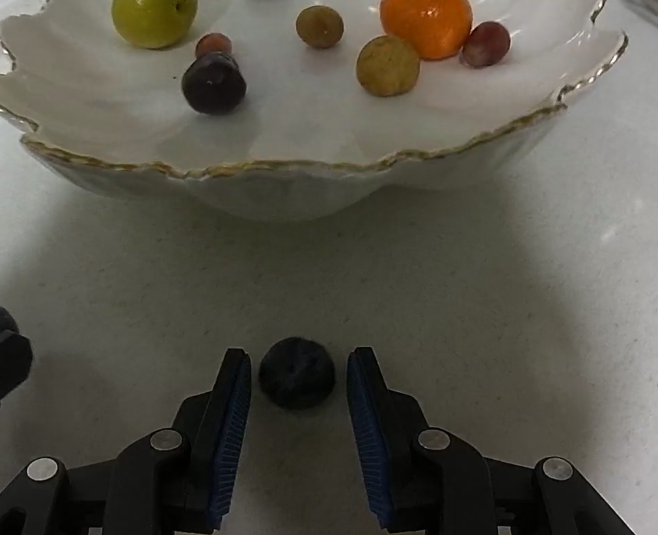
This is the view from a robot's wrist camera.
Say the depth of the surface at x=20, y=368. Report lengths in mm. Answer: 107 mm.
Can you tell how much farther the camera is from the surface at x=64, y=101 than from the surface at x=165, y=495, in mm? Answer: 76 mm.
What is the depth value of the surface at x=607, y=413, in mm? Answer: 118 mm.
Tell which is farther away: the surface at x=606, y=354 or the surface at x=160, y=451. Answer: The surface at x=606, y=354.
